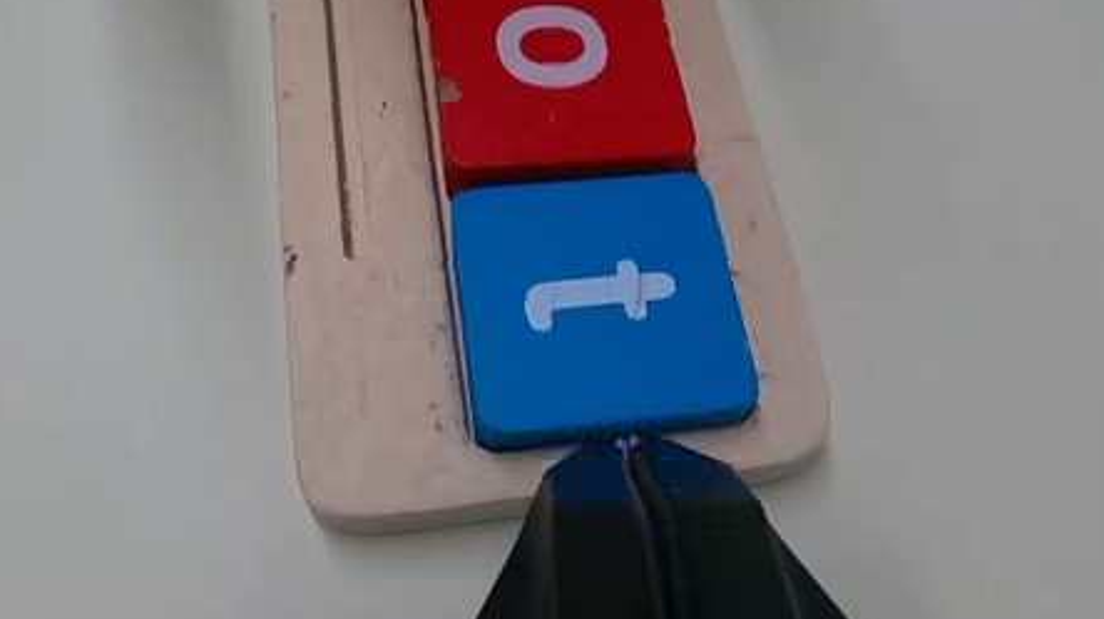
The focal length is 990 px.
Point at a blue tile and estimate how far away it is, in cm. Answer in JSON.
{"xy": [600, 311], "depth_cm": 11.6}
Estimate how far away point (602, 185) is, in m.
0.123
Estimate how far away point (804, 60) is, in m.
0.145
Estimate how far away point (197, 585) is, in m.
0.110
